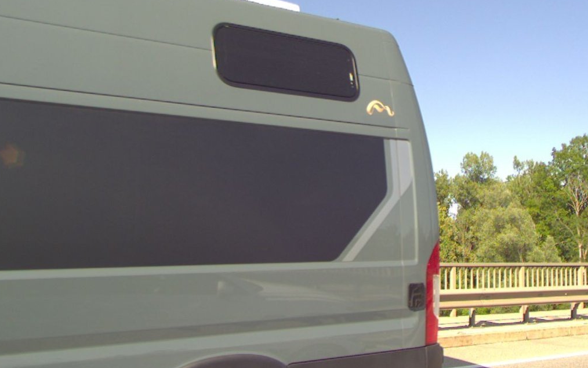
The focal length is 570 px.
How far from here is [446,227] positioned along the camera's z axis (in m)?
3.35

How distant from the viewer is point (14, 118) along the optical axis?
7.87 ft

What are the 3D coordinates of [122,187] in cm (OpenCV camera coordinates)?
(-73, 2, 253)

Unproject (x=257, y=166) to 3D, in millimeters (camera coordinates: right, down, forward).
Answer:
(-174, -81, 2841)

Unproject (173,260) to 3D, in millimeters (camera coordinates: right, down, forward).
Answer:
(-544, 337, 2613)

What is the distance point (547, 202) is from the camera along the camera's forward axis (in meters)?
75.8

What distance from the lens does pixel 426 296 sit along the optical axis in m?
3.22

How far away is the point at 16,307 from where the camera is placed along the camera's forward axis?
2280 millimetres

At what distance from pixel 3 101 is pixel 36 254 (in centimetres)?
59

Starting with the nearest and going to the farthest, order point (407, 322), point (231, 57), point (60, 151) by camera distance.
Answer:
1. point (60, 151)
2. point (231, 57)
3. point (407, 322)

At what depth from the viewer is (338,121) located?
3084mm

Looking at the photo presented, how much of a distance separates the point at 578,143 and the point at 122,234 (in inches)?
3290

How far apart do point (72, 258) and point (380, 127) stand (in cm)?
171

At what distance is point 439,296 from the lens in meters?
3.30

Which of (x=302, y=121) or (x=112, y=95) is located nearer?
(x=112, y=95)

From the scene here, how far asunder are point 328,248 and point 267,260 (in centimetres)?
34

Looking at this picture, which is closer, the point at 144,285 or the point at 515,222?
the point at 144,285

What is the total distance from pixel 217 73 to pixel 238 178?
50cm

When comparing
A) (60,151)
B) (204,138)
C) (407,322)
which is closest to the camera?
(60,151)

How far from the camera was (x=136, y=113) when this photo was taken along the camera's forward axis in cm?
264

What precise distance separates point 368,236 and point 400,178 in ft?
1.51

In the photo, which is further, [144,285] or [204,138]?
[204,138]

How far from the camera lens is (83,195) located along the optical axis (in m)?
2.45
